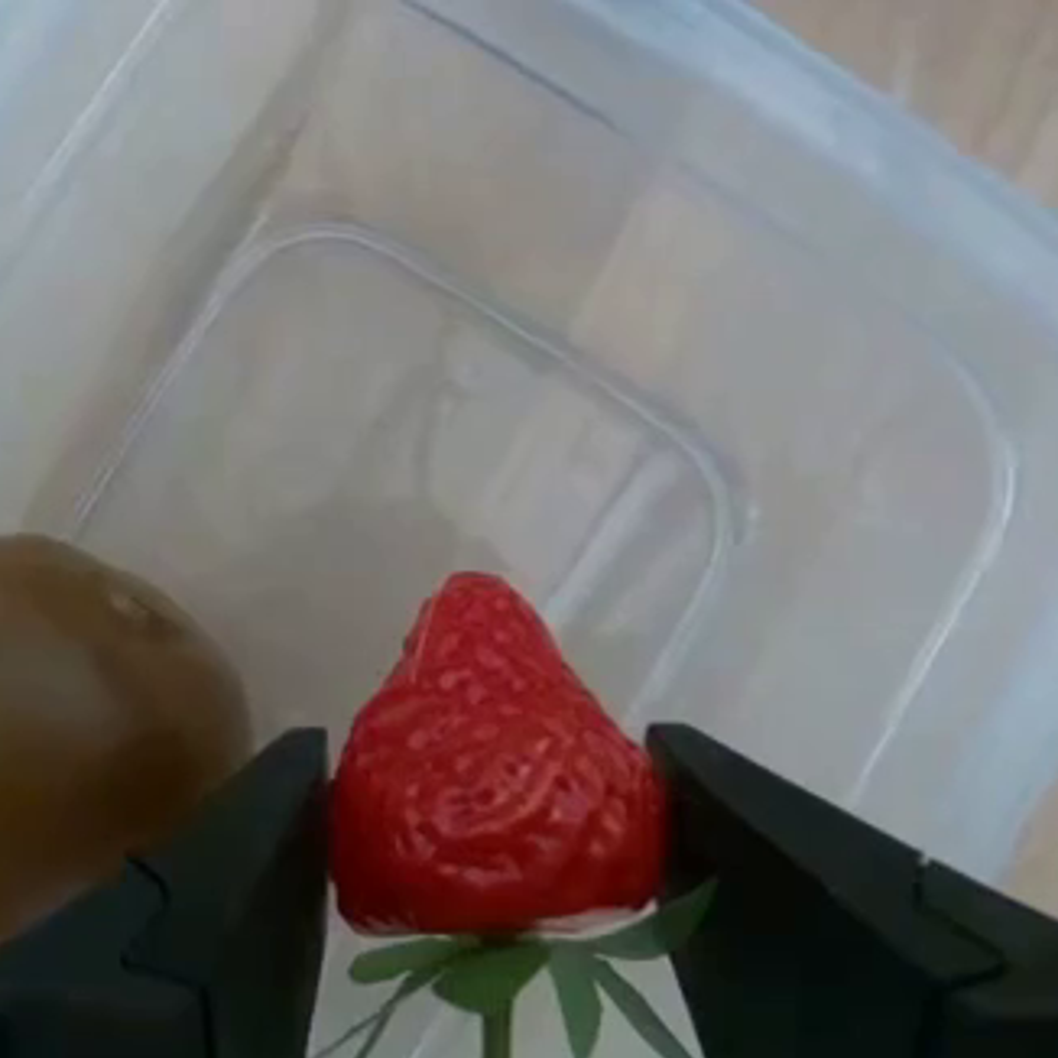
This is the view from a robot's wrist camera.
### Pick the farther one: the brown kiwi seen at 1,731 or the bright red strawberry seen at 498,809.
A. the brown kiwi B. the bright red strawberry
A.

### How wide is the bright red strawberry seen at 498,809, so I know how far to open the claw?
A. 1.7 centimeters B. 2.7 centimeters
B.

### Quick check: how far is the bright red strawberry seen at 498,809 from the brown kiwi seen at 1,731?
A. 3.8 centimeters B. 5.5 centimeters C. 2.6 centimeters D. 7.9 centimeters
B.

